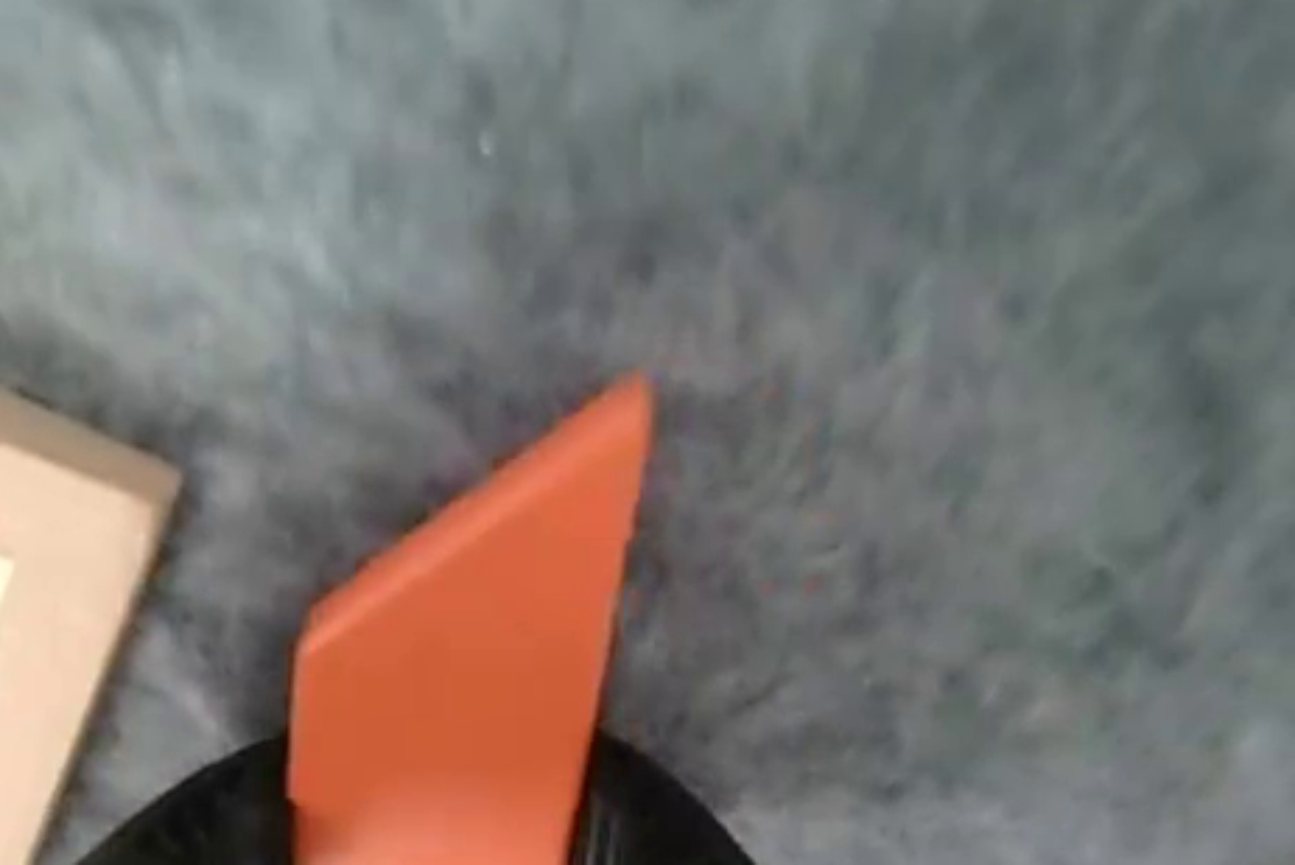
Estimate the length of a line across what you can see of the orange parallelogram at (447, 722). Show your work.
Actual size ≈ 2.5 cm
Endpoints: (295, 693), (586, 750)
Size in pixels = √((586 − 295)² + (750 − 693)²) = 297 px
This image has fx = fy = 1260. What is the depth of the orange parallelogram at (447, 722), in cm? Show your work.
Distance = focal length × actual size ÷ size in pixels = 1260 × 2.5 ÷ 297 = 10.6 cm
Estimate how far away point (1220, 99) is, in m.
0.090
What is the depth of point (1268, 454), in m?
0.102
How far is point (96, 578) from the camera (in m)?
0.101
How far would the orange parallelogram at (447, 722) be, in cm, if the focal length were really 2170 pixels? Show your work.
Distance = focal length × actual size ÷ size in pixels = 2170 × 2.5 ÷ 297 = 18.3 cm
